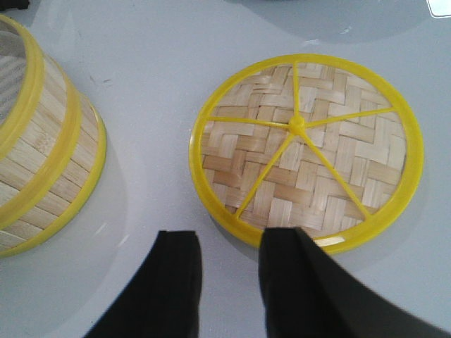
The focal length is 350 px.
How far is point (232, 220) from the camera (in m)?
0.318
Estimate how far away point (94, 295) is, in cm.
33.1
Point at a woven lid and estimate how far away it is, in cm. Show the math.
Position in the image: (306, 142)
Endpoints: (192, 140), (421, 162)
Size in the image = sqrt((421 - 192)^2 + (162 - 140)^2) = 230 px
True size ≈ 21.5 cm
Depth = focal length * true size / size in the image = 350 * 21.5 / 230 = 32.7 cm
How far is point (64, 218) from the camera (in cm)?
35.8
